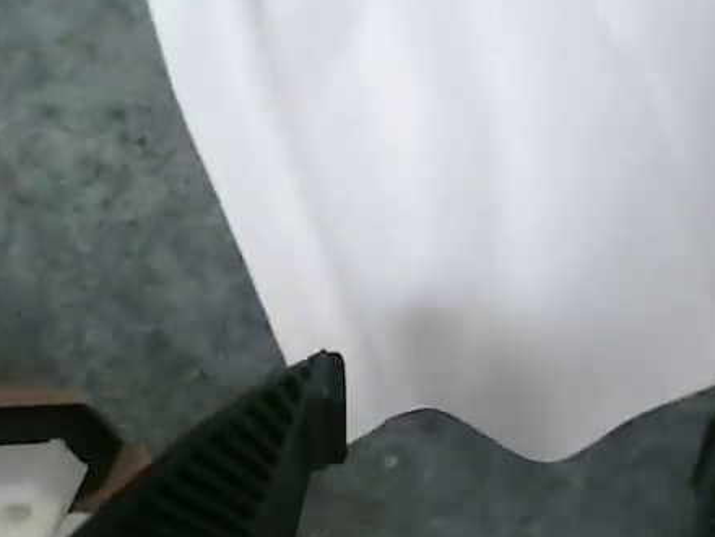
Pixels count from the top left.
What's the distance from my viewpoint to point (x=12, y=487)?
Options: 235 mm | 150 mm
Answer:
150 mm
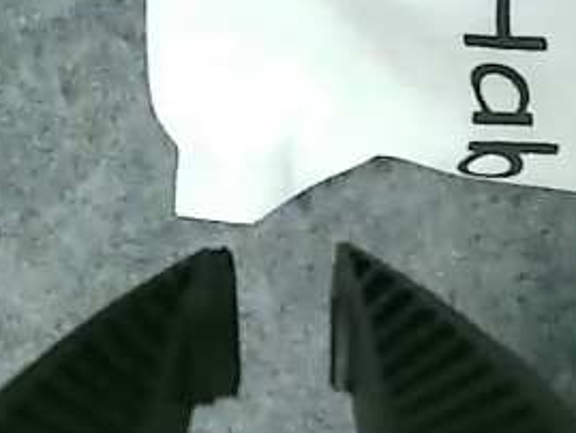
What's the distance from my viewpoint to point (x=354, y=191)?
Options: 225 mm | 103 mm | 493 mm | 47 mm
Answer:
225 mm
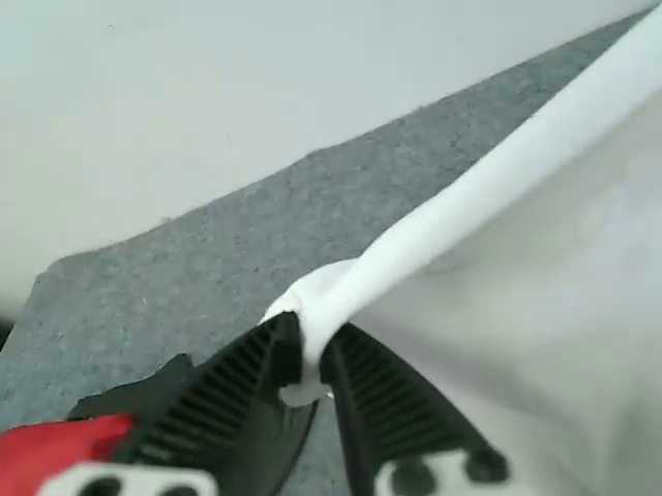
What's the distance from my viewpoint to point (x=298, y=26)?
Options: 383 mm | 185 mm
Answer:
383 mm
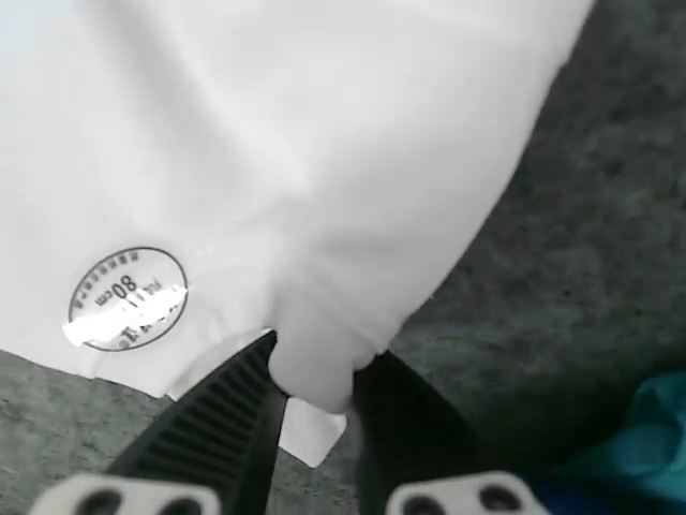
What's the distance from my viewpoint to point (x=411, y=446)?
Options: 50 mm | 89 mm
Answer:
89 mm
